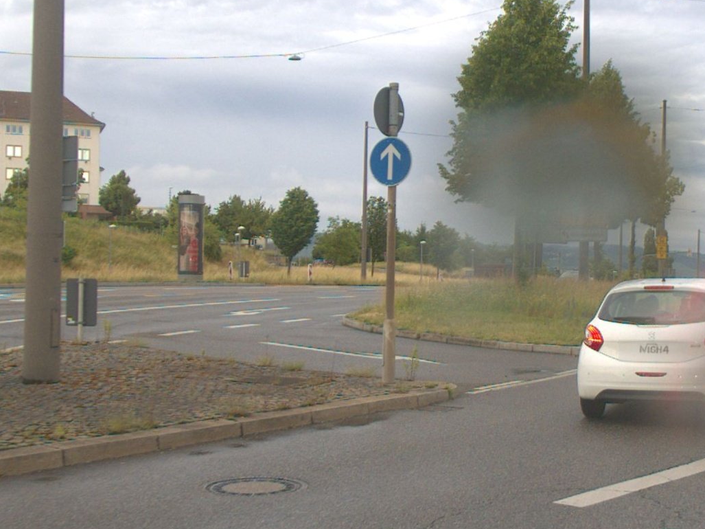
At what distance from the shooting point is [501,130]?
109 feet

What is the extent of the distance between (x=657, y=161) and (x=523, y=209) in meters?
25.2

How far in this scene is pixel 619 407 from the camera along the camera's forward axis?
1121cm

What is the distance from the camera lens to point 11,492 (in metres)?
8.10

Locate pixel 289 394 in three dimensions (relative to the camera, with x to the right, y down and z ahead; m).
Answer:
(-0.70, 1.38, 12.48)

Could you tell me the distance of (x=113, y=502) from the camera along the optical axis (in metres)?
7.66

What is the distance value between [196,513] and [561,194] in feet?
92.5

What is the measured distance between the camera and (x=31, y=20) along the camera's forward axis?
12.8 m

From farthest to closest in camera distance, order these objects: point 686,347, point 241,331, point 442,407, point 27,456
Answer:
point 241,331 > point 442,407 > point 686,347 > point 27,456

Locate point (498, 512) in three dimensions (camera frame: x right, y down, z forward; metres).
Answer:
(0.94, 1.53, 7.13)

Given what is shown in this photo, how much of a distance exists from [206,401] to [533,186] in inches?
919

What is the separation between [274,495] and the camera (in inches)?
311

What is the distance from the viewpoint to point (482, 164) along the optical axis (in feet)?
113

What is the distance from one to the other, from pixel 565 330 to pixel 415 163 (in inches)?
474

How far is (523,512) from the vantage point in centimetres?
709

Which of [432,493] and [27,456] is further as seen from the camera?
[27,456]

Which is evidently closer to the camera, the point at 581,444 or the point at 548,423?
the point at 581,444

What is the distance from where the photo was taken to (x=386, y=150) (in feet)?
46.2

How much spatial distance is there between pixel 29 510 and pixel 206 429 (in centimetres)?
284

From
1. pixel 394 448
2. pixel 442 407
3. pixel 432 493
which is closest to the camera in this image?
pixel 432 493

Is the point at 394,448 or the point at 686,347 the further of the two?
the point at 686,347

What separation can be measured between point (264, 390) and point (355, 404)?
1238mm

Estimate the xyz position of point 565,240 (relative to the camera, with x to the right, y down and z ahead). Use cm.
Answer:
(797, -87, 4091)
